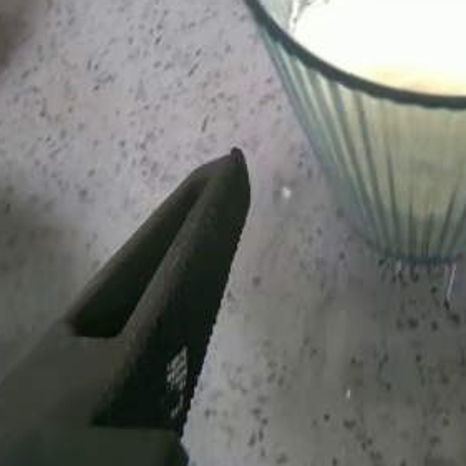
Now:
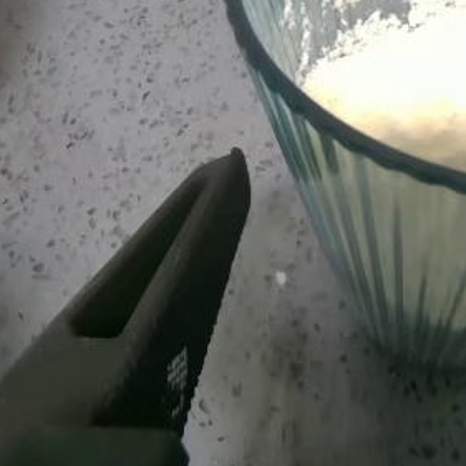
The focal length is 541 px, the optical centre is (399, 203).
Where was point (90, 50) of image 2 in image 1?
[103, 1]
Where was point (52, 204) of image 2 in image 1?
[87, 140]
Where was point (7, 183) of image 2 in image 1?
[47, 123]
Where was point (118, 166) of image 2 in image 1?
[140, 104]
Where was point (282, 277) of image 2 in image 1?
[287, 192]
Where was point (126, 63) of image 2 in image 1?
[137, 12]
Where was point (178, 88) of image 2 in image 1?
[185, 33]
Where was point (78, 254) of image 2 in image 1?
[115, 181]
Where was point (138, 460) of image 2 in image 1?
on the gripper
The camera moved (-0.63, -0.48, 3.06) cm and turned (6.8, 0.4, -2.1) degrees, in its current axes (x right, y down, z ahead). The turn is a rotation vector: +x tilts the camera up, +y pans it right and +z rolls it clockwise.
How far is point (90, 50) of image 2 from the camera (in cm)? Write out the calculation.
In image 1: (103, 1)
Lens distortion: small
With the camera's turn undone = (103, 1) rotated by (-6.8, -0.4, 2.1) degrees = (115, 61)
Parallax in x = 115 - 90 = 25 px
Pixels from centre = 115 - 399 = -284 px
Depth = (focal length * move right - pixels from centre * move ahead) / parallax = (541 * (-0.63) - (-284) * 3.06) / 25 = (-340.83 - (-869.04)) / 25 = 528.21 / 25 = 21.1 cm
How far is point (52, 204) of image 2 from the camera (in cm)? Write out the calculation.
In image 1: (87, 140)
Lens distortion: small
With the camera's turn undone = (87, 140) rotated by (-6.8, -0.4, 2.1) degrees = (86, 193)
Parallax in x = 86 - 52 = 34 px
Pixels from centre = 86 - 399 = -313 px
Depth = (focal length * move right - pixels from centre * move ahead) / parallax = (541 * (-0.63) - (-313) * 3.06) / 34 = (-340.83 - (-957.78)) / 34 = 616.95 / 34 = 18.1 cm
